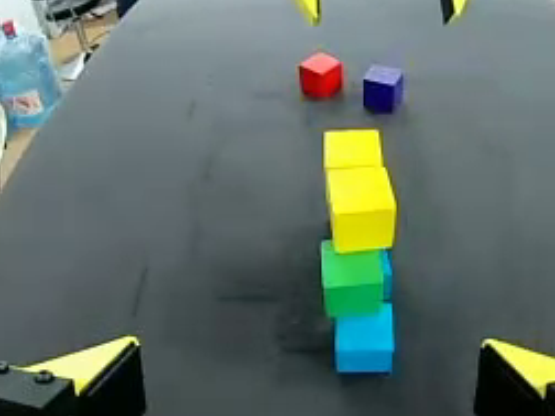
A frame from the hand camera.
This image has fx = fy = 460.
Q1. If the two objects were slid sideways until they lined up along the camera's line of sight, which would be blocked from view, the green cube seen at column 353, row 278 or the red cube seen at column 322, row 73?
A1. the red cube

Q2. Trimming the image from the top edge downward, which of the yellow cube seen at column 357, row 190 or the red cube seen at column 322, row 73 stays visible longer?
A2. the yellow cube

